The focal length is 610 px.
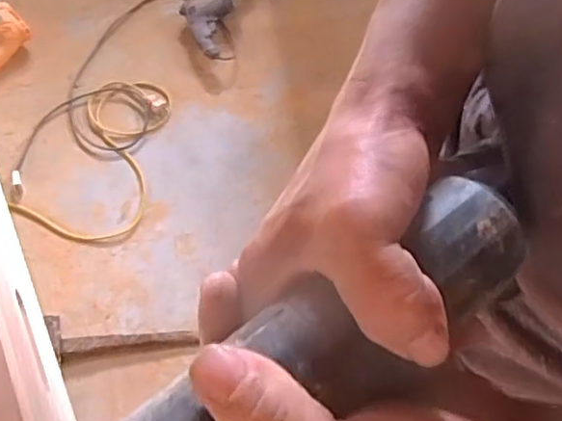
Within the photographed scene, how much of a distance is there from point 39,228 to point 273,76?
0.690m

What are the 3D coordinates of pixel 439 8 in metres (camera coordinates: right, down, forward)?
(0.069, -0.089, 0.274)

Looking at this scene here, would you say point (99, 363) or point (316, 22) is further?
point (316, 22)

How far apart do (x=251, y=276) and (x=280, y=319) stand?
0.094 ft

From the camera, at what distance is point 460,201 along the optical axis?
0.813 feet

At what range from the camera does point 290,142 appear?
1481 mm

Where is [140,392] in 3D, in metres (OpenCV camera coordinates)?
(-0.287, 0.370, 1.227)

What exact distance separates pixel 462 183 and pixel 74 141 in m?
1.298

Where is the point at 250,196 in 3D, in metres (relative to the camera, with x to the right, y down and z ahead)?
(-0.074, -0.034, 1.423)

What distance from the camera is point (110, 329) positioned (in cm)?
124.8

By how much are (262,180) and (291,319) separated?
4.002 feet

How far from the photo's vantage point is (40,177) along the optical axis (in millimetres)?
1362

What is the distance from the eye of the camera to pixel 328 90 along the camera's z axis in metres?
1.539

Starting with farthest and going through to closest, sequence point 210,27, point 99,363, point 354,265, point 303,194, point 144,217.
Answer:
point 210,27, point 144,217, point 99,363, point 303,194, point 354,265

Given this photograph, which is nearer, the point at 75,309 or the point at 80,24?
the point at 75,309

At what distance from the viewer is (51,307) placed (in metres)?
1.240

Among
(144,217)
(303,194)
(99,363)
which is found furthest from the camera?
(144,217)

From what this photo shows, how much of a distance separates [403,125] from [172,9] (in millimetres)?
1449

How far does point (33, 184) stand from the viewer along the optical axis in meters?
1.350

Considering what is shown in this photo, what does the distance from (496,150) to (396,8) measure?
116 mm

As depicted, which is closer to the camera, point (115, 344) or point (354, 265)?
point (354, 265)

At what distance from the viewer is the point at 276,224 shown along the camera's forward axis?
0.246 meters

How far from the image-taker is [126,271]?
1.315 m
